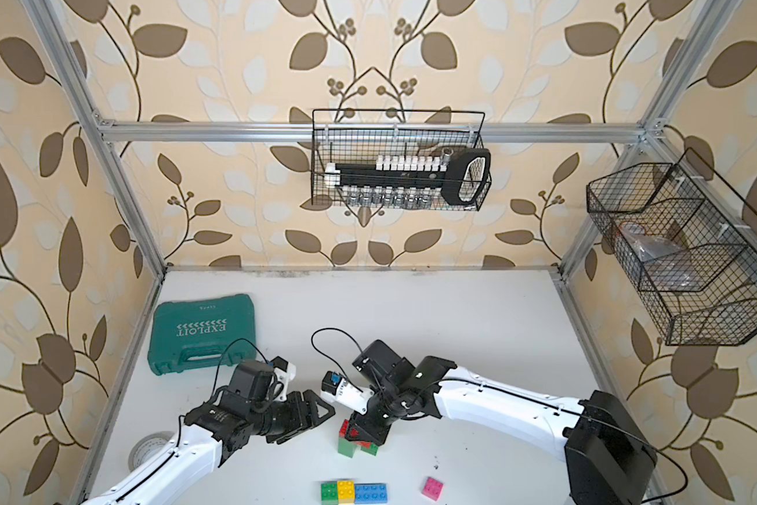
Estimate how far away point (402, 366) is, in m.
0.678
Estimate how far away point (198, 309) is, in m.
1.076
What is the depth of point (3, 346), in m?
0.707
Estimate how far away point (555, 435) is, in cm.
47.7
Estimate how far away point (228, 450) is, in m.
0.606
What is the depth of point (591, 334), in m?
1.148
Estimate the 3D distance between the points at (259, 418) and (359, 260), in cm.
67.2
